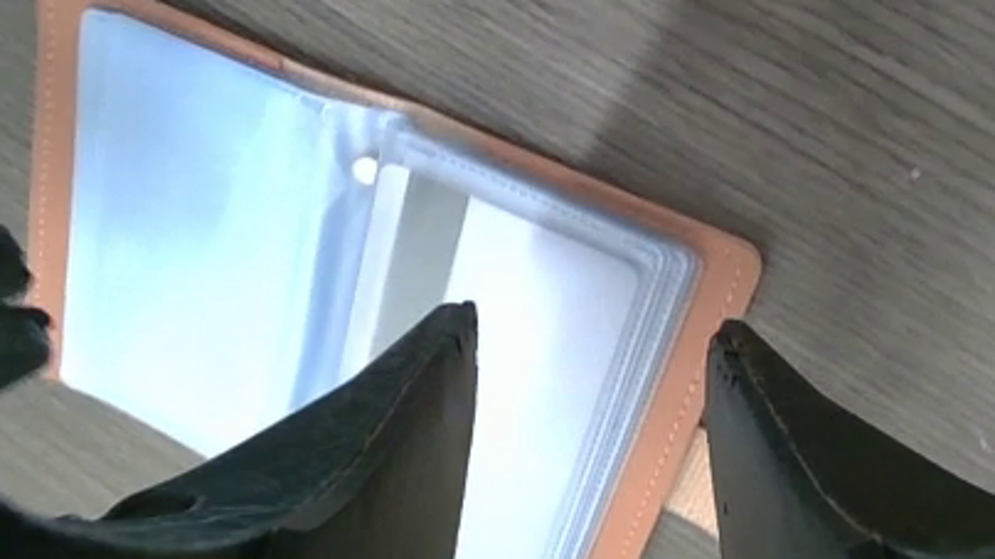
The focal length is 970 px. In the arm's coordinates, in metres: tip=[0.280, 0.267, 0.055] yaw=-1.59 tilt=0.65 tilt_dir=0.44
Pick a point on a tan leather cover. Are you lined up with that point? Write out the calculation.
Tan leather cover: at (730, 264)
Where the gripper would land, going straight down: (642, 267)
Gap right in the picture ≈ 0.015 m
Gap up in the picture ≈ 0.000 m
Picture right, in the arm's axes = (cos(yaw), sin(yaw)) = (cos(-1.59), sin(-1.59)) = (-0.019, -1.000)
Picture up, in the arm's axes = (-sin(yaw), cos(yaw)) = (1.000, -0.019)
Move = gap right · picture right + gap up · picture up = 0.015 · (-0.019, -1.000) + 0.000 · (1.000, -0.019) = (0.000, -0.015) m
Goal = tip + move = (0.280, 0.267) + (0.000, -0.015) = (0.280, 0.252) m
Length of the move = √(0.000² + (-0.015)²) = 0.015 m
Lined up (within 0.02 m)? 0.015 < 0.02, so yes
